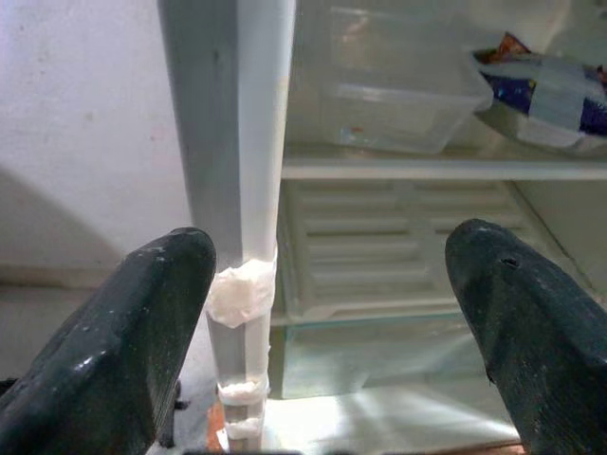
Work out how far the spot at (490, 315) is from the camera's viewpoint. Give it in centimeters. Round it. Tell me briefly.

It's about 8 centimetres away.

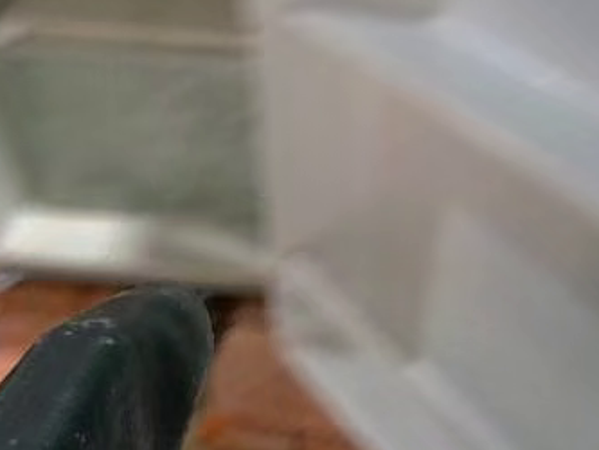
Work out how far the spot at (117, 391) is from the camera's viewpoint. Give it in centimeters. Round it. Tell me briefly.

It's about 7 centimetres away.

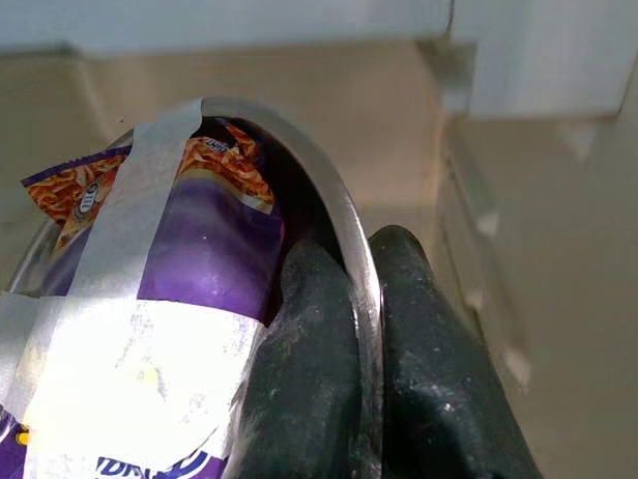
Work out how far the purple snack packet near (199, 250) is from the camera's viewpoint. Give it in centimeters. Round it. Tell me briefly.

It's about 10 centimetres away.

